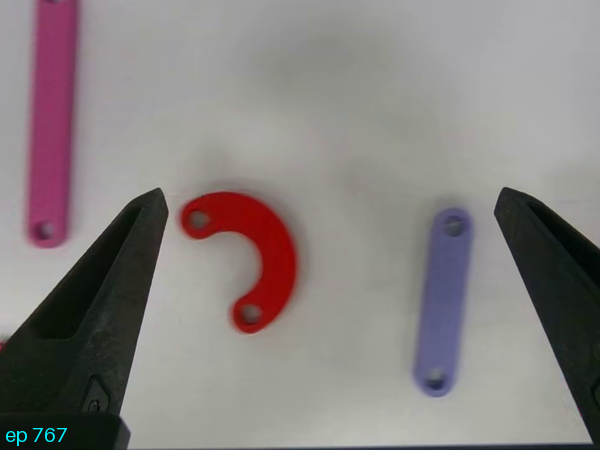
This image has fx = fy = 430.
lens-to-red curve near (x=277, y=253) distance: 7.9 inches.
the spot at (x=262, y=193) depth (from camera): 8.2 inches.
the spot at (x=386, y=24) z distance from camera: 8.3 inches.
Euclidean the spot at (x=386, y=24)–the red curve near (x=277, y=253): 5.0 inches.
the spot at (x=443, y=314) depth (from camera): 7.8 inches.
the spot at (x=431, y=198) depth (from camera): 8.1 inches.
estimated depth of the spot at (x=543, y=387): 7.9 inches.
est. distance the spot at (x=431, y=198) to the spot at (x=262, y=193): 3.3 inches.
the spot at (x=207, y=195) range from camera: 7.9 inches.
